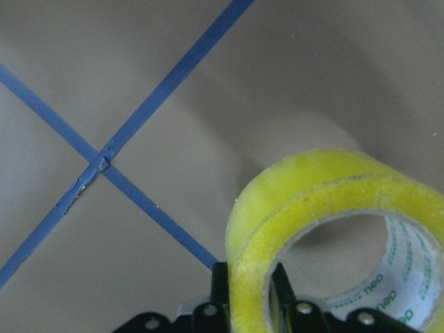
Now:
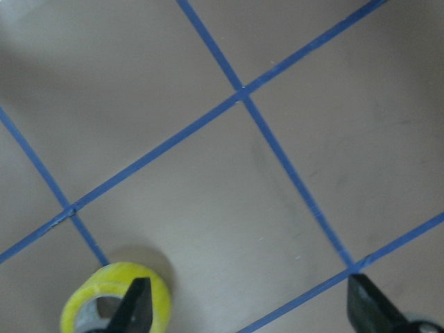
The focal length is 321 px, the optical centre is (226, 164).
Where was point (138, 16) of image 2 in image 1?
out of view
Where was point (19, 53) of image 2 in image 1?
out of view
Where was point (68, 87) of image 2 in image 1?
out of view
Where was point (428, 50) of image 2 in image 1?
out of view
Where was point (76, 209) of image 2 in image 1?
[110, 158]
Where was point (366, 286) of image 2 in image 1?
on the gripper
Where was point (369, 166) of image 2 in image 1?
out of view
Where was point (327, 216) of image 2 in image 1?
out of view
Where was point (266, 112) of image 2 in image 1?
out of view
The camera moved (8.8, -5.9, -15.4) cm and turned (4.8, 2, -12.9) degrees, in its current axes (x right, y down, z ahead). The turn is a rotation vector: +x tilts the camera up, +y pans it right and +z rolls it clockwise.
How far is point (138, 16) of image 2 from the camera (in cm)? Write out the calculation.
Same point in image 1: out of view, so can't triangulate
Depth by eye ≈ 34.7 cm
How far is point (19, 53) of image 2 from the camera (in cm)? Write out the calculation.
Same point in image 1: out of view, so can't triangulate
Depth by eye ≈ 35.9 cm
